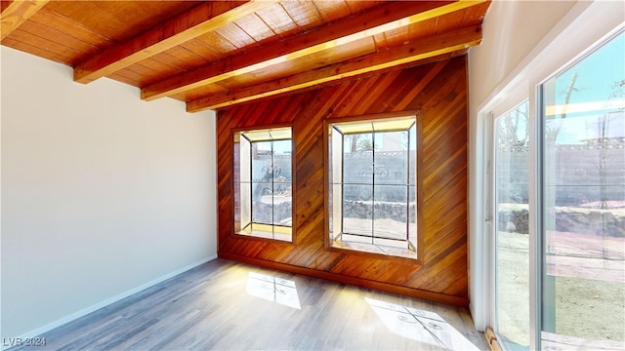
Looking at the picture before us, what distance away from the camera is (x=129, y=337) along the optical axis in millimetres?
2018

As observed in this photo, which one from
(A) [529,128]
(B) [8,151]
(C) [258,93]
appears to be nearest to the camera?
(A) [529,128]

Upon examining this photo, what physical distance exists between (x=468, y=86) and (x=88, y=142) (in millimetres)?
3876

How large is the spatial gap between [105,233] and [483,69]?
3.92 meters

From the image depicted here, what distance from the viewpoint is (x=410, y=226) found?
9.84 feet

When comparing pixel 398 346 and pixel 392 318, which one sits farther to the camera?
pixel 392 318

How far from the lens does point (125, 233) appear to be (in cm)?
270

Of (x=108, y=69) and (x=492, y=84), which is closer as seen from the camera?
(x=492, y=84)

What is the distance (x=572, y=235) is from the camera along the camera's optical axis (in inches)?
40.1

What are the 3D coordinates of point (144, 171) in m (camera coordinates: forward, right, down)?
(2.89, -2.07, -0.05)

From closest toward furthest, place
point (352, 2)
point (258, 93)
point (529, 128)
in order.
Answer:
point (529, 128), point (352, 2), point (258, 93)

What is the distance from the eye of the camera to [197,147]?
142 inches

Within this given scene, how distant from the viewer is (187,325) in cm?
219

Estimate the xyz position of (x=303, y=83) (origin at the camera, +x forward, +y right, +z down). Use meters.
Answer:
(2.62, -0.10, -1.03)

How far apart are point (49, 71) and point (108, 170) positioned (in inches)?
39.3

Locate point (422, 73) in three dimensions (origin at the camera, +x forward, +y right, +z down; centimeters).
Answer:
(255, 119, -111)

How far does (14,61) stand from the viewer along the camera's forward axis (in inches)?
76.5

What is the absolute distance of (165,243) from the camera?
124 inches

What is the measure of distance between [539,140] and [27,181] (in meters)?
3.67

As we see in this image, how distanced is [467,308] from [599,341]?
1.70m

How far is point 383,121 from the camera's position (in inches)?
112

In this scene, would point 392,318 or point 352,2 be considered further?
point 392,318

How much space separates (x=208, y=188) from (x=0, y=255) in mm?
2140
